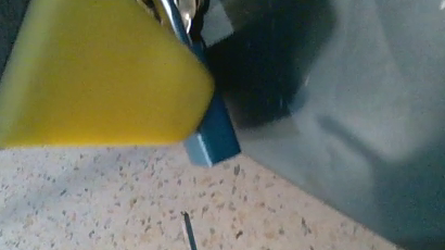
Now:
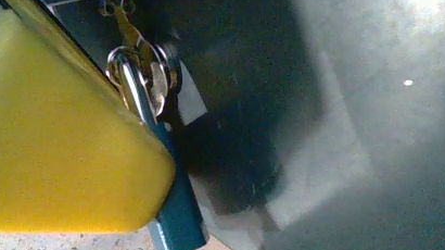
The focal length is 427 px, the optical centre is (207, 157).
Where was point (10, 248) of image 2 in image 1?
[9, 176]
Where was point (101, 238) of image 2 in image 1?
[103, 156]
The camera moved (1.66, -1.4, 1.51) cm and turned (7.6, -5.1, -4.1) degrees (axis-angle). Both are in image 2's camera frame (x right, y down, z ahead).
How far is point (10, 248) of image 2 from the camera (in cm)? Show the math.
In image 1: (9, 176)
Lens distortion: small
Corrected for the turn = (9, 176) rotated by (-7.6, 5.1, 4.1) degrees = (49, 219)
Disparity in x = 49 - 10 = 39 px
Pixels from centre = 49 - 207 = -158 px
Depth = (focal length × move right - pixels from centre × move ahead) / disparity = (427 × 1.66 - (-158) × 1.51) / 39 = (708.82 - (-238.58)) / 39 = 947.4 / 39 = 24.3 cm
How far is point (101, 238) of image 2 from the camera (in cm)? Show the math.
In image 1: (103, 156)
Lens distortion: small
Corrected for the turn = (103, 156) rotated by (-7.6, 5.1, 4.1) degrees = (140, 206)
Disparity in x = 140 - 101 = 39 px
Pixels from centre = 140 - 207 = -67 px
Depth = (focal length × move right - pixels from centre × move ahead) / disparity = (427 × 1.66 - (-67) × 1.51) / 39 = (708.82 - (-101.17)) / 39 = 809.99 / 39 = 20.8 cm
